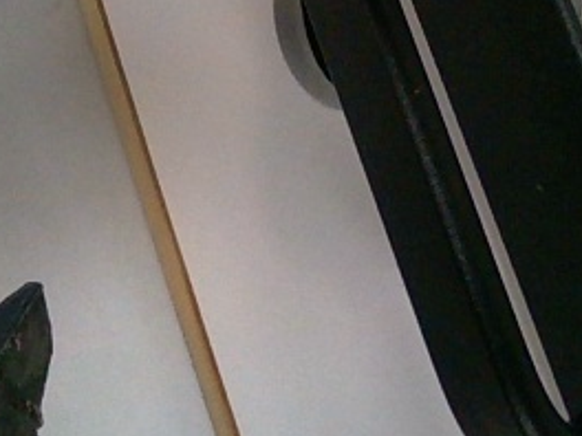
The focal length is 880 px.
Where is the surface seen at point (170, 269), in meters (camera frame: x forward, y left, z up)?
(0.269, 0.036, -0.015)

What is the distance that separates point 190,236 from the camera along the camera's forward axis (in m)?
0.254

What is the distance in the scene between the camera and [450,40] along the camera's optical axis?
0.131 meters

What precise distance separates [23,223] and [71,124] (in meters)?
0.034

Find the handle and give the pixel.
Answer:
[433, 80]

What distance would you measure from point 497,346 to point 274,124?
0.102 m

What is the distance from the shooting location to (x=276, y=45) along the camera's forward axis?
7.76 inches

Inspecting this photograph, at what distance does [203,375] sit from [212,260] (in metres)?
0.040

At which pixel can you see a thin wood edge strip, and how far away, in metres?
(126, 126), 0.270 metres

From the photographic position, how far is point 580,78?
0.129 metres

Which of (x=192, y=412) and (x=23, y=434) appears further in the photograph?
(x=192, y=412)

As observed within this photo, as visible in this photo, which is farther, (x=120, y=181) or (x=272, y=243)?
(x=120, y=181)

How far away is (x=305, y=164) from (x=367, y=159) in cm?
7.4

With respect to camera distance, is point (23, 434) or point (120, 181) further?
point (120, 181)

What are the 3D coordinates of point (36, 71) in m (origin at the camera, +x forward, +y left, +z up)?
(0.268, 0.078, 0.045)

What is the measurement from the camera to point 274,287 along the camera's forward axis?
8.78 inches

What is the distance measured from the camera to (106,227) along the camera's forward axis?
0.882ft

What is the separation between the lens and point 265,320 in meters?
0.231

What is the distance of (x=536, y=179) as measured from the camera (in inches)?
5.14
